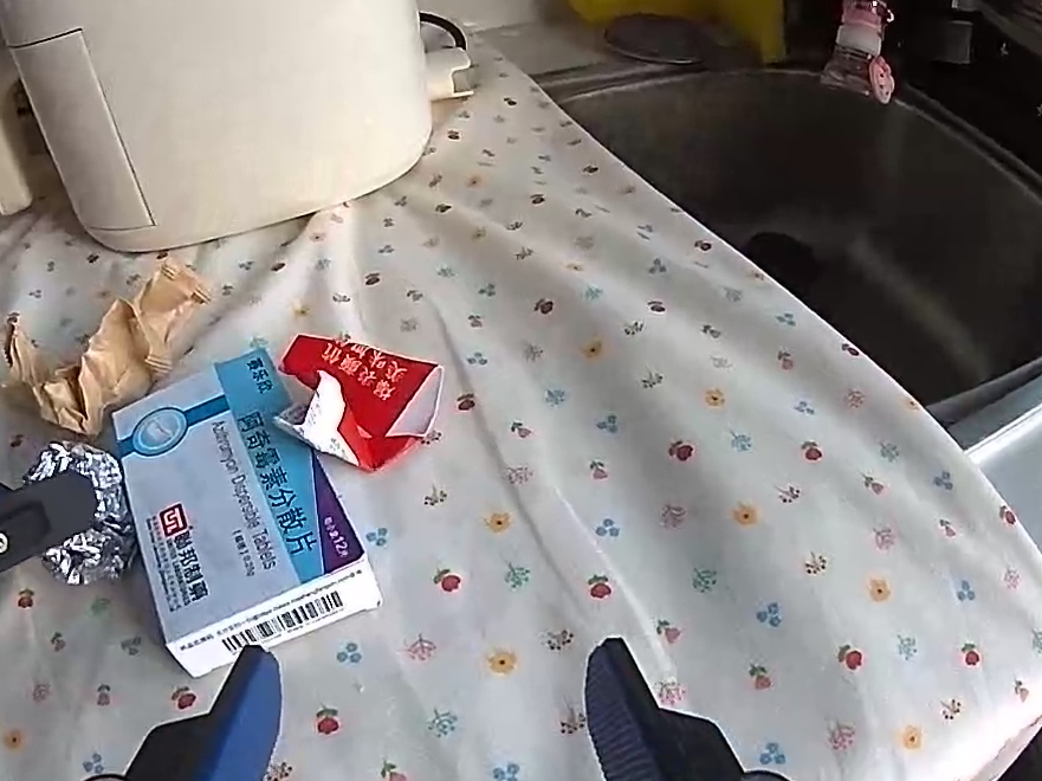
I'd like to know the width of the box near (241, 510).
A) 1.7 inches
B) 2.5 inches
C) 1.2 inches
B
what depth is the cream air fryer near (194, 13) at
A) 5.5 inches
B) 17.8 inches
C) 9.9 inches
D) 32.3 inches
C
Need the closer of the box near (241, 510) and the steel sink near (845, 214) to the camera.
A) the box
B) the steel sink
A
